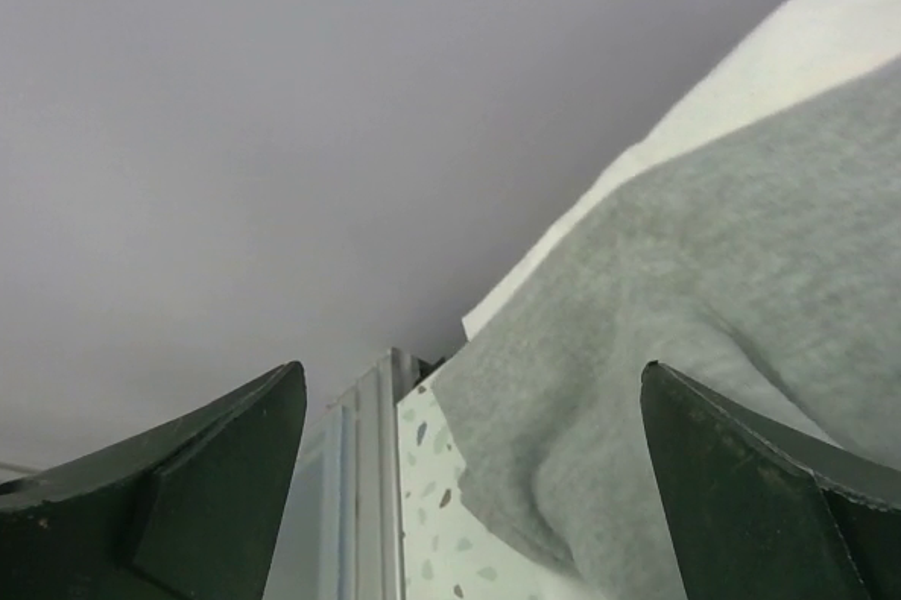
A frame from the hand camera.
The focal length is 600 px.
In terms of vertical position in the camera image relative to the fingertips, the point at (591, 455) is further down.
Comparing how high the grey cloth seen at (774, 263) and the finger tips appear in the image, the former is higher.
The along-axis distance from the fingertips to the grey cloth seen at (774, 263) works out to 2cm.
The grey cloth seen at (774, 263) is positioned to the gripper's right.
